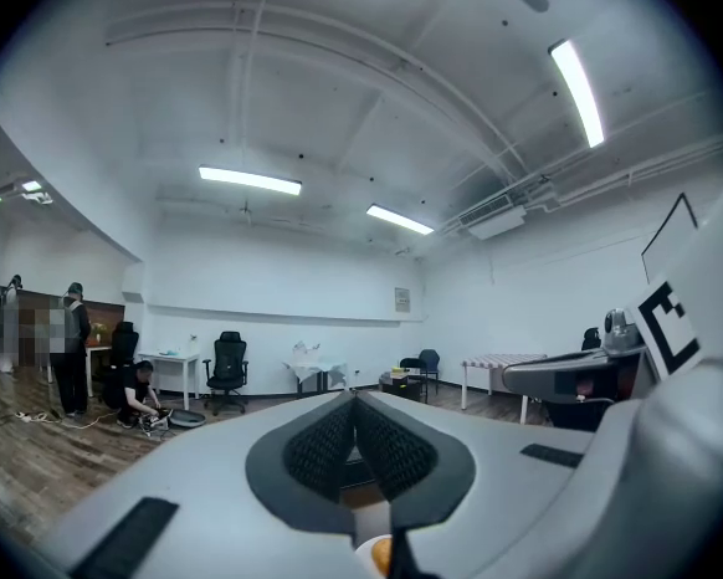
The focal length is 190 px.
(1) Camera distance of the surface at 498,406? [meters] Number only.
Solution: 2.333
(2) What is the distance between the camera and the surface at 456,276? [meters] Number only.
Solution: 4.099
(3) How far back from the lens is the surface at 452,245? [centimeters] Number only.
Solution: 424.7
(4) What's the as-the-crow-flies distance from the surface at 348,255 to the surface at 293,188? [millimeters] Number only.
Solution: 2125
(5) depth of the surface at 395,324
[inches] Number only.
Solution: 172.6
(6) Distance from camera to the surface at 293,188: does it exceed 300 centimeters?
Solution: no
